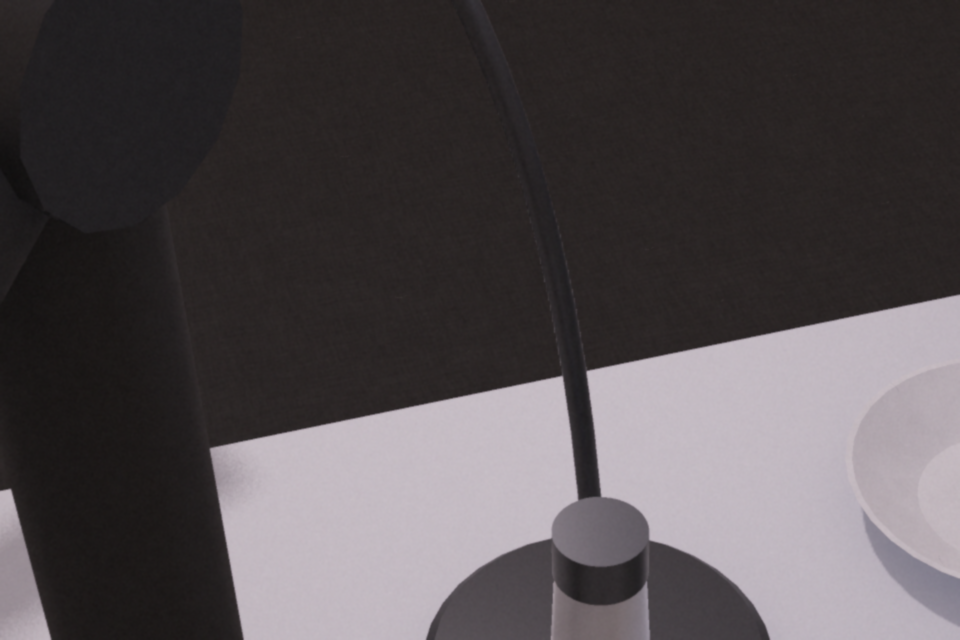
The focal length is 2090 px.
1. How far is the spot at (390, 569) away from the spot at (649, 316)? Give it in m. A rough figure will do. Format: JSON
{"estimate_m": 1.2}
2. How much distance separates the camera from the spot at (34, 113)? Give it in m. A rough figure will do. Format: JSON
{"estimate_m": 0.4}
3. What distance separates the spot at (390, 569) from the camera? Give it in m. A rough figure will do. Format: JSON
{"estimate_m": 0.9}
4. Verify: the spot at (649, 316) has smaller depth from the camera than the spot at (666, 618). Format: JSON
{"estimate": false}
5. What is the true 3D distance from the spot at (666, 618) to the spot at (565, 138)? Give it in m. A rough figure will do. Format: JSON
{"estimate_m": 1.5}
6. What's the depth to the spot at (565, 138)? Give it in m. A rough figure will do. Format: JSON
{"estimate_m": 2.4}
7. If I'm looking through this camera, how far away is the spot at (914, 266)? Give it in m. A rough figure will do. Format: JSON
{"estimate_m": 2.2}
